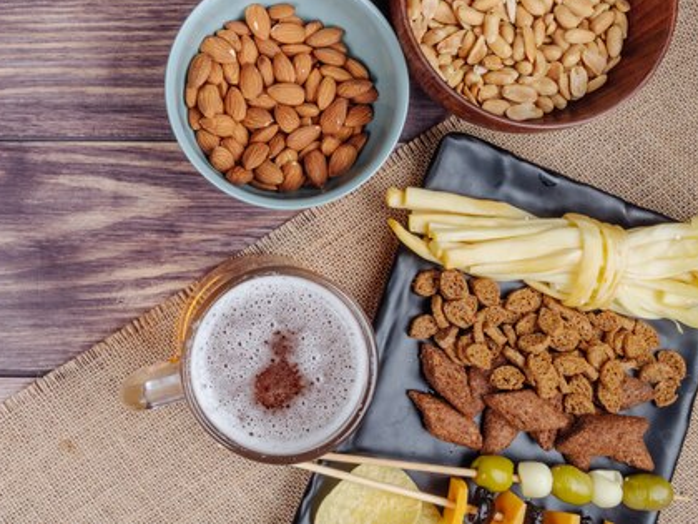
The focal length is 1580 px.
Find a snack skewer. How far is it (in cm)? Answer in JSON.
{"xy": [378, 484], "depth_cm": 78.8}
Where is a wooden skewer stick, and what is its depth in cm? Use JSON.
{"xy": [404, 464], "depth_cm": 79.6}
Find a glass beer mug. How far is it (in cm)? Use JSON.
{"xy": [268, 360], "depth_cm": 78.6}
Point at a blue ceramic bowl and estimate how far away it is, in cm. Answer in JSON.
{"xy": [308, 7], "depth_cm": 80.3}
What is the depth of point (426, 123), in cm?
83.2
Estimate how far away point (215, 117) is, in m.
0.788
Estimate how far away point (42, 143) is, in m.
0.833
